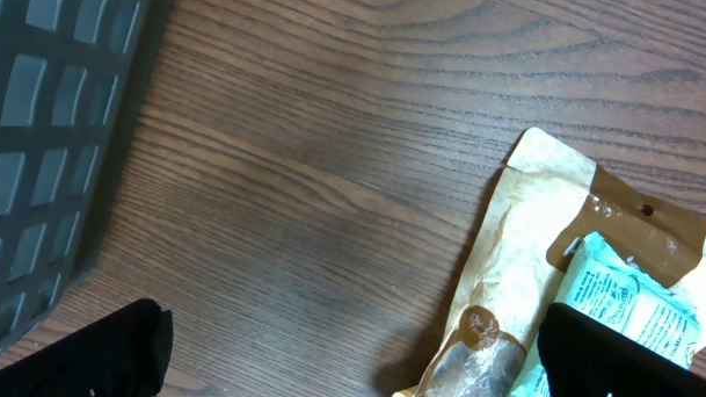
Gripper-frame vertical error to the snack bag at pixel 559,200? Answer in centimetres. Move the gripper 2 centimetres down.
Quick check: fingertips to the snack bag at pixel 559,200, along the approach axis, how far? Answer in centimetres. About 11 centimetres along the axis.
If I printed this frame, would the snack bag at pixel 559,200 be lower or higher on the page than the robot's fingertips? In the frame, the snack bag at pixel 559,200 appears higher than the robot's fingertips.
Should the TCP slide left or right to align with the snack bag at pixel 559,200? Right, as far as I can tell.
